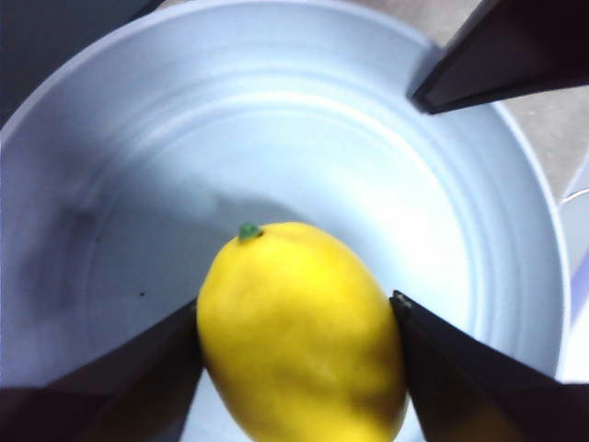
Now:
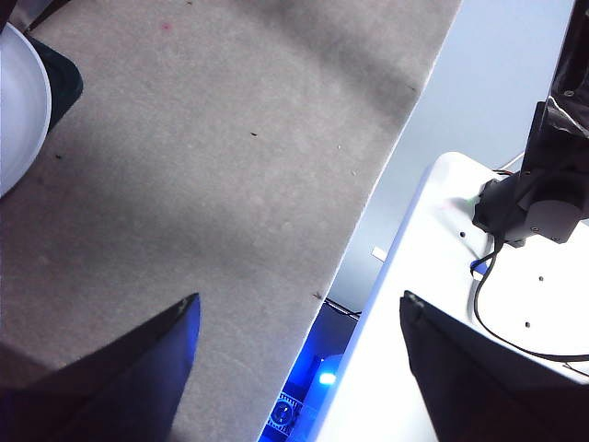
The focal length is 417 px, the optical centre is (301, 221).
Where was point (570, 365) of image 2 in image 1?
out of view
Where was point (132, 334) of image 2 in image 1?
on the gripper
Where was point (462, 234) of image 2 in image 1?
out of view
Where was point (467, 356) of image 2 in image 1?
on the gripper
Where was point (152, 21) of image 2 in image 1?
out of view
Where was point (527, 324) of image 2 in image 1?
out of view
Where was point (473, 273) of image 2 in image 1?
out of view
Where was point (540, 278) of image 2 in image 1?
out of view
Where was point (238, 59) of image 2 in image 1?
out of view
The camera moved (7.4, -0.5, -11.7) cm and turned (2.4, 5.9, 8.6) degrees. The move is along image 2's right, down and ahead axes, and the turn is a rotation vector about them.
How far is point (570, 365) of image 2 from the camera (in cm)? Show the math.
In image 1: out of view, so can't triangulate
Estimated depth ~ 40.2 cm
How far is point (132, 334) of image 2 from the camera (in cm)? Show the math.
In image 1: it moves with the camera, so can't triangulate
Estimated depth ~ 8.3 cm
